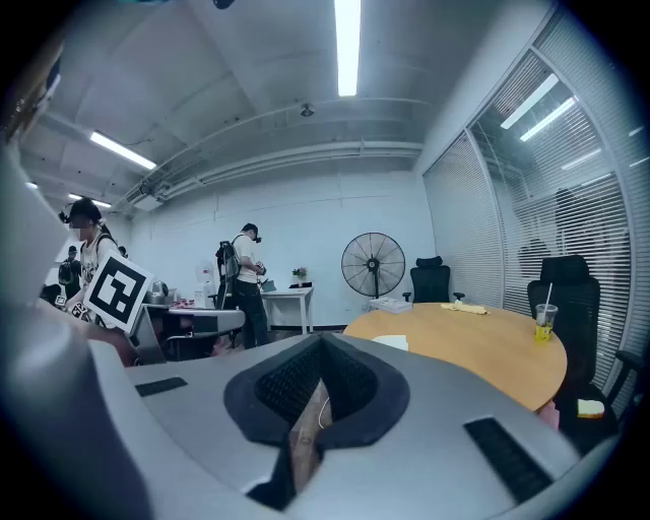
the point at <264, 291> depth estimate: 6.5 ft
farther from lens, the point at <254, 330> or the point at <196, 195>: The point at <196, 195>
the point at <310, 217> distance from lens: 8.0 ft
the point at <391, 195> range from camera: 7.7 ft
